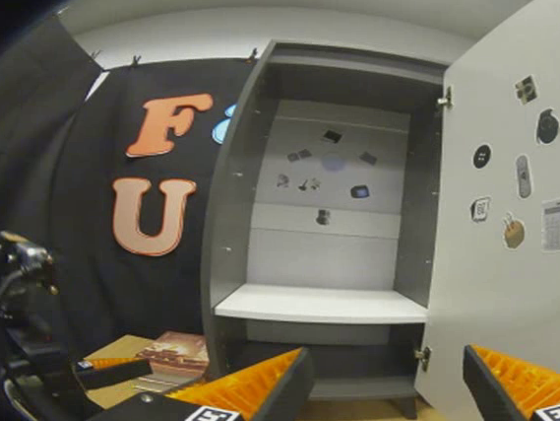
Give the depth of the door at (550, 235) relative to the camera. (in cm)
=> Maybe 20.3 cm.
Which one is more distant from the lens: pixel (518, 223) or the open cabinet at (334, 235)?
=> It's the open cabinet at (334, 235).
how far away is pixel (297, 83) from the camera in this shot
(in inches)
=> Pixel (297, 83) sits about 28.1 in away.
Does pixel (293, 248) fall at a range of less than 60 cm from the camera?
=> no
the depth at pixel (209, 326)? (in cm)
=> 50.9 cm, roughly.
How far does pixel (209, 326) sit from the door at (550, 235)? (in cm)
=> They're about 52.4 cm apart.
